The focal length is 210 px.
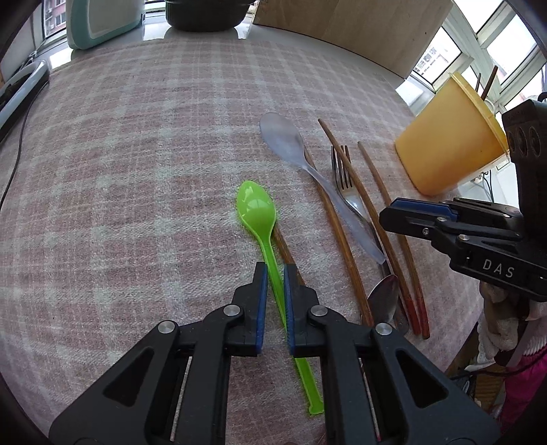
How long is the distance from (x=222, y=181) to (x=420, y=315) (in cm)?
21.4

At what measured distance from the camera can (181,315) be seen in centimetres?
10.3

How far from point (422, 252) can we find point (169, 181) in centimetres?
24.3

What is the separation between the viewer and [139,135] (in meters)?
0.136

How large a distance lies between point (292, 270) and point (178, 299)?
67 millimetres

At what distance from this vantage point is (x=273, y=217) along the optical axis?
135 mm

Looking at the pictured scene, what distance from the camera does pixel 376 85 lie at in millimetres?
328

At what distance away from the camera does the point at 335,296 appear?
13.7cm

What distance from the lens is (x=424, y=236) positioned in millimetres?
113

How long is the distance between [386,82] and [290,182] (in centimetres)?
42.8

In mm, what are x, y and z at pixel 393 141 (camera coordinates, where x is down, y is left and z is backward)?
(-104, -167, -246)

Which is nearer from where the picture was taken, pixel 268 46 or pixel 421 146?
pixel 421 146

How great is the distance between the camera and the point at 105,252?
10.0cm

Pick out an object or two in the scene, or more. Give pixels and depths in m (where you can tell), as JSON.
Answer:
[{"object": "clear spoon", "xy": [284, 140]}, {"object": "green plastic spoon", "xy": [257, 211], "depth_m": 0.132}]

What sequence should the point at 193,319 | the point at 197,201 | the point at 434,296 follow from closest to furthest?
the point at 193,319 < the point at 197,201 < the point at 434,296

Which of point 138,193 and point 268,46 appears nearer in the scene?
point 138,193

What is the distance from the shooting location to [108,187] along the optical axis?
0.374 ft

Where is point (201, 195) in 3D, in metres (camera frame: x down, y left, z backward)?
(-0.014, 0.048, -0.135)
